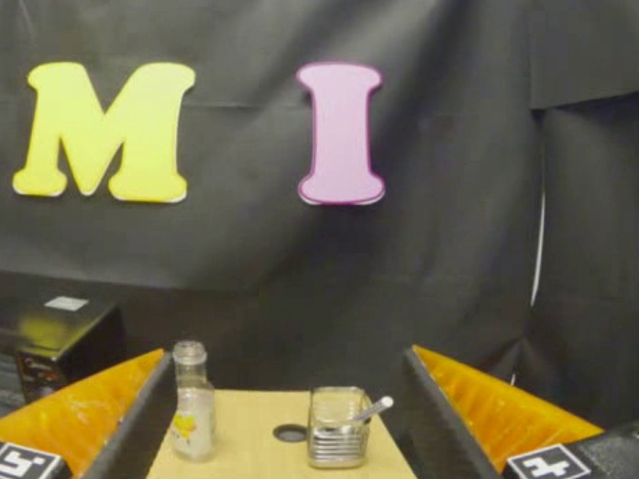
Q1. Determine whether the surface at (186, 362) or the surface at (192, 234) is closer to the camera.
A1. The surface at (186, 362).

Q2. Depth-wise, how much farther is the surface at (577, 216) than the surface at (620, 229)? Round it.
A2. About 0.10 m.

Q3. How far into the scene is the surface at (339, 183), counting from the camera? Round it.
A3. About 0.82 m.

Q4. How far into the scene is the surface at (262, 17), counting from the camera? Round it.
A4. About 0.78 m.

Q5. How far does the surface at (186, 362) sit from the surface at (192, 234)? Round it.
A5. About 0.36 m.

